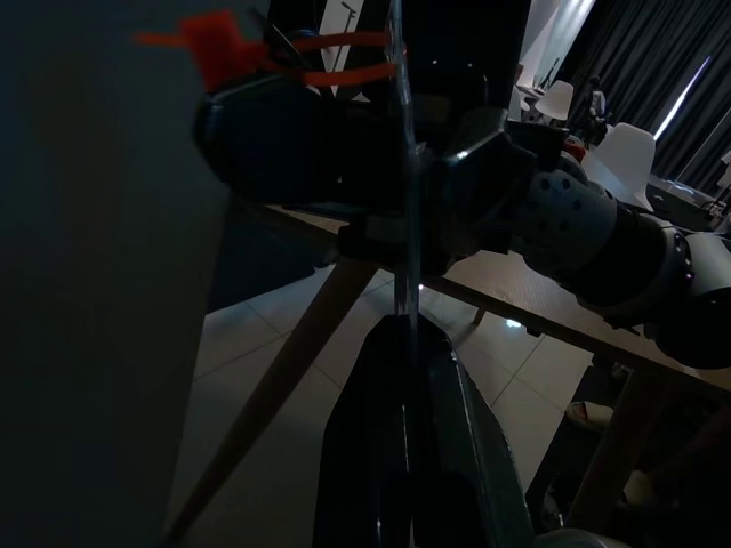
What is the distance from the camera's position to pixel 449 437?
6.8 cm

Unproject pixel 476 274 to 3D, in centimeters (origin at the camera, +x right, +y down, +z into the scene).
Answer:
(10.8, -0.3, 43.7)

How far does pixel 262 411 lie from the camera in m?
0.629

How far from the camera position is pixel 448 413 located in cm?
7.2

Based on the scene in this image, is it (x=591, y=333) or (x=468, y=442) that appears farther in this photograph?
(x=591, y=333)

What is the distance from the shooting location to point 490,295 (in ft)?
1.379

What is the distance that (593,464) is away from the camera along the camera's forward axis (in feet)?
2.017

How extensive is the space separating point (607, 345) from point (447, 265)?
37.1 cm

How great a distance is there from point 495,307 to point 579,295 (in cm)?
15.0

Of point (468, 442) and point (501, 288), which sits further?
point (501, 288)

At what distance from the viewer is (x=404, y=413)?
0.243ft

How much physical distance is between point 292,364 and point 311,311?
0.089 m

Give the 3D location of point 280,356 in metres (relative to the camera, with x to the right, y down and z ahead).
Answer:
(-0.113, 0.105, 0.608)

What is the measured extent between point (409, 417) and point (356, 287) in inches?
16.76

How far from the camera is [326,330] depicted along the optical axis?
55.7 centimetres

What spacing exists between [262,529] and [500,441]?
92.2 centimetres

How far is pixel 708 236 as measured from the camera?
27.7 cm

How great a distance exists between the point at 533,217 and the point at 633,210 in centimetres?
6.8

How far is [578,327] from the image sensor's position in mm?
436

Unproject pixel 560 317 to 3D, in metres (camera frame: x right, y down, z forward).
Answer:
(0.187, 0.038, 0.434)
